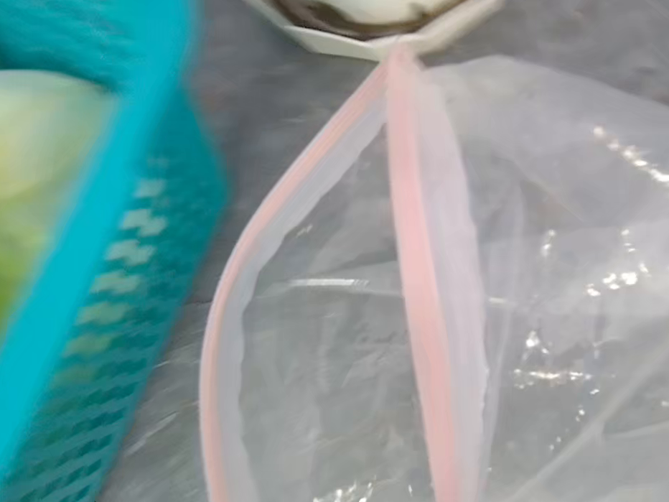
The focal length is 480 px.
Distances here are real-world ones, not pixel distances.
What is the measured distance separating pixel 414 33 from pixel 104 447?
0.224m

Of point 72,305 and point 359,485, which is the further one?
point 359,485

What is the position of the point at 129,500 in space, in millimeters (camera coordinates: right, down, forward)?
(-91, 109, 243)

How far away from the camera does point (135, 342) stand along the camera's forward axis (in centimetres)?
22.2

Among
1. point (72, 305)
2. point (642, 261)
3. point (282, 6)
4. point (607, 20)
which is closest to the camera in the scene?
point (72, 305)

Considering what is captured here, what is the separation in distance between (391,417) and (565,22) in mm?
201

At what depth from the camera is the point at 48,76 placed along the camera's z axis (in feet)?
0.752

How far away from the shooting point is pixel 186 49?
161 millimetres

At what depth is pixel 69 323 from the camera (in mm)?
144

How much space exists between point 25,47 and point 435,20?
0.601ft

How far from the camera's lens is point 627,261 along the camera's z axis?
0.195 meters

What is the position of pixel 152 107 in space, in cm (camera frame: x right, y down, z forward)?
(-4.8, -3.7, 15.6)

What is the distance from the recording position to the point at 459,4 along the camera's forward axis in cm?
24.4

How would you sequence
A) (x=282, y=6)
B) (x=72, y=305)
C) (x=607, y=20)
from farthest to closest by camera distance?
(x=282, y=6) → (x=607, y=20) → (x=72, y=305)

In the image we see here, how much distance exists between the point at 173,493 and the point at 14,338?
124 mm

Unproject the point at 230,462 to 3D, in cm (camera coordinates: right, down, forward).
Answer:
(-4.5, 9.1, 23.1)

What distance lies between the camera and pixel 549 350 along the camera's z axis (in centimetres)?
19.7

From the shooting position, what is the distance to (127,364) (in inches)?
8.76

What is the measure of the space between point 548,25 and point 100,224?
0.215m

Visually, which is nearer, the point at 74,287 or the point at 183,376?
the point at 74,287

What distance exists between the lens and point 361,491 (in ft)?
0.692

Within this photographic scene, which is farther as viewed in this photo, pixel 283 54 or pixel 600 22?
pixel 283 54

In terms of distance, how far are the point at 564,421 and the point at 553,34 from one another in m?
0.178
